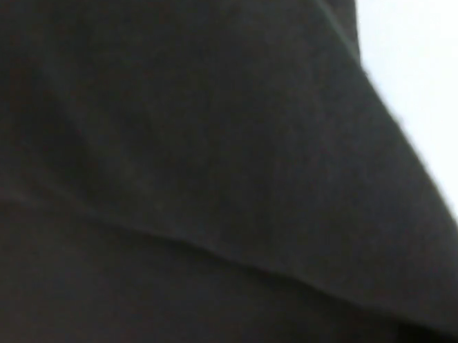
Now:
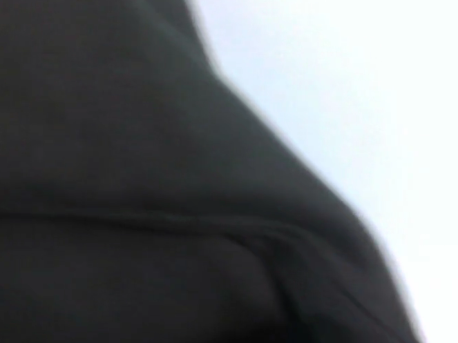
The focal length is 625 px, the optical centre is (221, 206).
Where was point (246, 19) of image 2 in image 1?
out of view
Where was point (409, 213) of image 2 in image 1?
[442, 99]
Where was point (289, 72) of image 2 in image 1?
out of view
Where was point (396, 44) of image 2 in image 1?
out of view
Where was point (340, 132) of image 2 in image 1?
[415, 33]
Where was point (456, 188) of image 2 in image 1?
out of view
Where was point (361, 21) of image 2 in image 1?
out of view
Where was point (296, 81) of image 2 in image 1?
out of view
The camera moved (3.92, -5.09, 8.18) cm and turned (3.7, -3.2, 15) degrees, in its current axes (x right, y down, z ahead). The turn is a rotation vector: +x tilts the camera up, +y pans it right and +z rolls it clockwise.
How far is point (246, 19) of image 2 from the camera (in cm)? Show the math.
Match in image 1: out of view, so can't triangulate
Depth ≈ 15.2 cm
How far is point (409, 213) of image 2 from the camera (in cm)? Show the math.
Match in image 1: (442, 99)
Lens distortion: small
Corrected for the turn = (442, 99) rotated by (-3.7, 3.2, -15) degrees = (448, 80)
Shift in y = 80 - 213 = -133 px
Pixels from centre = 80 - 206 = -126 px
Depth = (focal length · move down - pixels from centre · move ahead) / shift = (625 · (-5.09) - (-126) · 8.18) / (-133) = (-3181.25 - (-1030.68)) / (-133) = -2150.57 / (-133) = 16.2 cm
